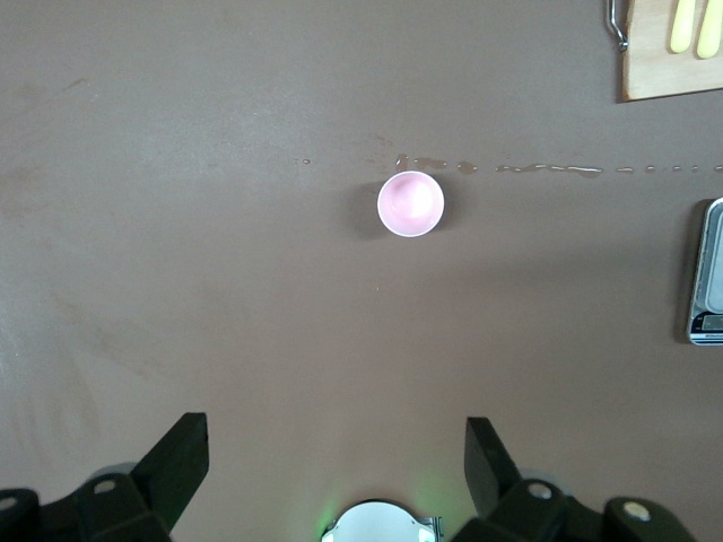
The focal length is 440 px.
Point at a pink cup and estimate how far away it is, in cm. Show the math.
Location: (410, 203)
Edge pixels: (410, 171), (410, 236)
Size in the image = 236 - 171 = 65 px
Actual size ≈ 8.1 cm
Depth = focal length · actual size / size in the image = 440 · 8.1 / 65 = 54.8 cm
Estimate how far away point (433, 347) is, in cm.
64.5
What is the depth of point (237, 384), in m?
0.678
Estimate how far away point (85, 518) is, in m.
0.096
